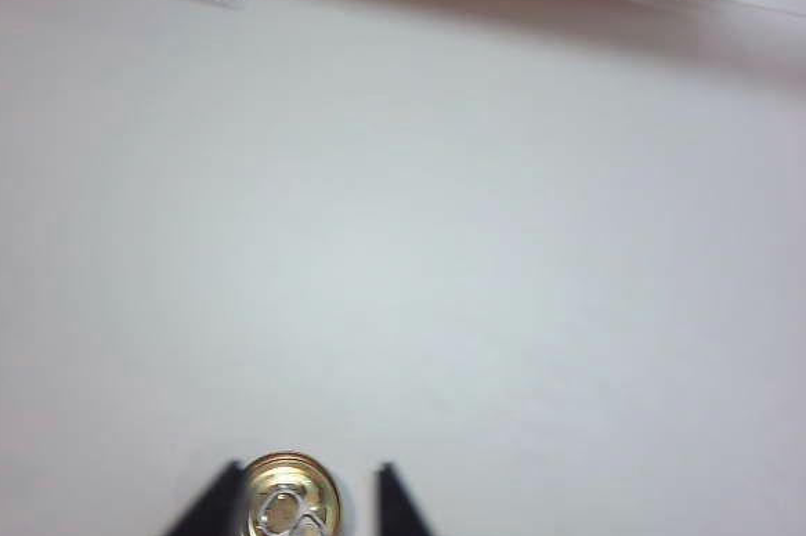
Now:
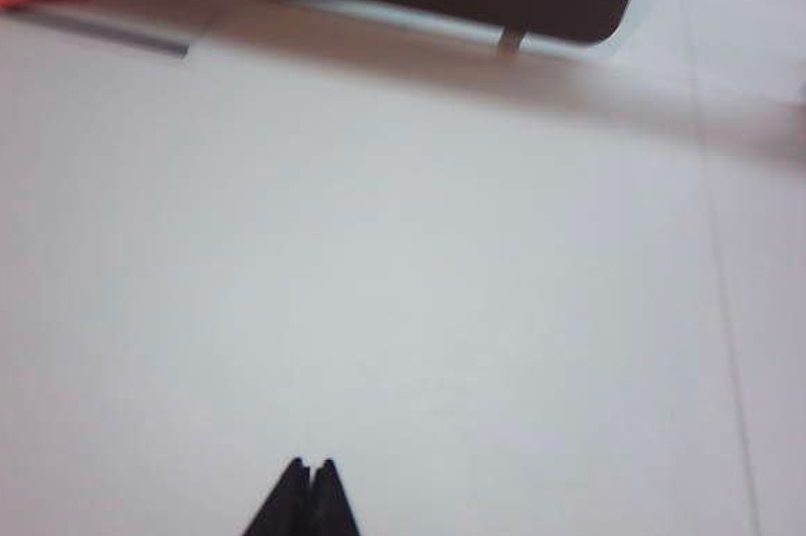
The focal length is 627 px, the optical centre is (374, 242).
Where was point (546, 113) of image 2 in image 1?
[665, 65]
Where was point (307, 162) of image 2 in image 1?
[371, 130]
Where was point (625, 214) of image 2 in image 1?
[765, 200]
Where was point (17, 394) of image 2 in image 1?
[39, 413]
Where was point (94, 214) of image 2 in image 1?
[130, 195]
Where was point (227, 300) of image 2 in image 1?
[274, 304]
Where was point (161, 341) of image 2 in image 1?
[198, 353]
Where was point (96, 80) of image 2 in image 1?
[135, 31]
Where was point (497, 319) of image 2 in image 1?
[598, 338]
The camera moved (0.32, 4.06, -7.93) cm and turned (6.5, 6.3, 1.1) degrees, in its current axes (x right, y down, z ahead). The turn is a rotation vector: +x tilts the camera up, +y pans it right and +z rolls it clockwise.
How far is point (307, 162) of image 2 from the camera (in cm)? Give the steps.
Same point in image 1: (371, 130)
Lens distortion: small
With the camera's turn undone = (371, 130) rotated by (-6.5, -6.3, -1.1) degrees = (301, 203)
Disparity in y = 203 - 162 = 41 px
Pixels from centre = 203 - 242 = -39 px
Depth = (focal length * move down - pixels from centre * move ahead) / disparity = (627 * 4.06 - (-39) * (-7.93)) / 41 = (2545.62 - 309.27) / 41 = 2236.35 / 41 = 54.5 cm
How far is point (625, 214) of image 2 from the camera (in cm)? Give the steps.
Same point in image 1: (765, 200)
Lens distortion: small
With the camera's turn undone = (765, 200) rotated by (-6.5, -6.3, -1.1) degrees = (674, 265)
Disparity in y = 265 - 214 = 51 px
Pixels from centre = 265 - 242 = 23 px
Depth = (focal length * move down - pixels from centre * move ahead) / disparity = (627 * 4.06 - 23 * (-7.93)) / 51 = (2545.62 - (-182.39)) / 51 = 2728.01 / 51 = 53.5 cm
